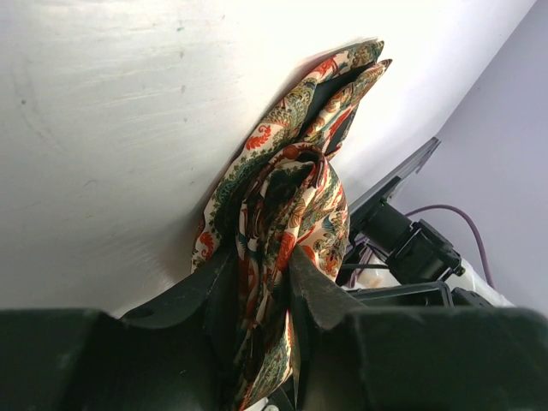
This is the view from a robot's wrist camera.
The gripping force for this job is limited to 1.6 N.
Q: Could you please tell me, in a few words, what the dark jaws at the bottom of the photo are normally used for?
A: Grasping and holding objects
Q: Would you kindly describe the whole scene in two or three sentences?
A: A dark gripper is holding a bunched-up piece of patterned cloth in red, cream, green and black over a pale, slightly marked surface. On the right, some black equipment and a thin purplish cable can be seen against a light grey background.
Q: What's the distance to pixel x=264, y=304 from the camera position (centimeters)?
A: It's 12.3 cm away.
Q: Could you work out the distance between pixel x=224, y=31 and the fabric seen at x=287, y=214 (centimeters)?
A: About 6.8 cm.
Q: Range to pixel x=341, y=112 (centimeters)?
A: Roughly 14.2 cm from the viewpoint.
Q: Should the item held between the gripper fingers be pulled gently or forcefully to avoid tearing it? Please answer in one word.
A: Gently
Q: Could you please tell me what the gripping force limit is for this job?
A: The gripping force limit for this job is 1.6 N.
